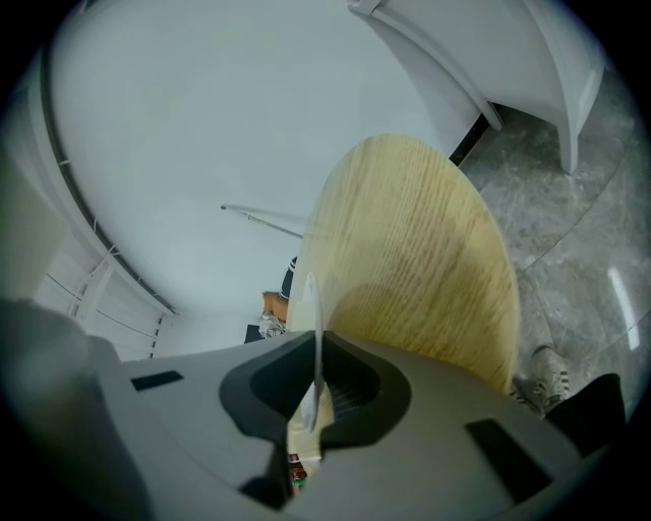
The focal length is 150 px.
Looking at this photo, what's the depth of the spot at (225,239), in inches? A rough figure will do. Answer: Roughly 38 inches
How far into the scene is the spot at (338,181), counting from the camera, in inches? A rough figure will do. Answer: Roughly 10 inches
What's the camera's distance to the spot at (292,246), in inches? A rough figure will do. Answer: Roughly 42 inches
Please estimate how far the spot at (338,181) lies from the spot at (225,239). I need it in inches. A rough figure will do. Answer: Roughly 40 inches
